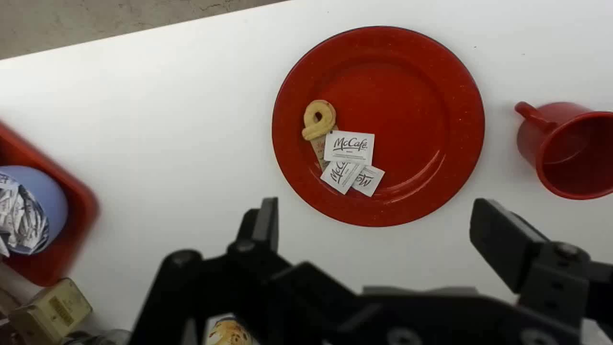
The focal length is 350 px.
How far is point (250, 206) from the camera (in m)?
0.545
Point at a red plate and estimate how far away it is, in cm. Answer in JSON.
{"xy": [396, 85], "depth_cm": 43.3}
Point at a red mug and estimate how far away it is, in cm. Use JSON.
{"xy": [573, 134], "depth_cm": 40.7}
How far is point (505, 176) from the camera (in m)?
0.448
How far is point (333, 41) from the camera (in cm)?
42.0
